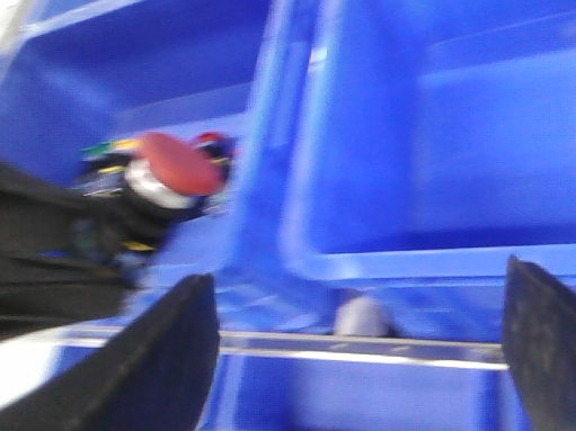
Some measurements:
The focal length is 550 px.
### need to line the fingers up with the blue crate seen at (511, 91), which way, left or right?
Right

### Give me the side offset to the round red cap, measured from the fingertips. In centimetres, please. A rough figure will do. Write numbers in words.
Seven centimetres to the left

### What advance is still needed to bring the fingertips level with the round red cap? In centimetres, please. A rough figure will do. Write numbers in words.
Eleven centimetres

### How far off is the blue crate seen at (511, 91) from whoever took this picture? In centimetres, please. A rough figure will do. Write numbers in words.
Fifty-one centimetres

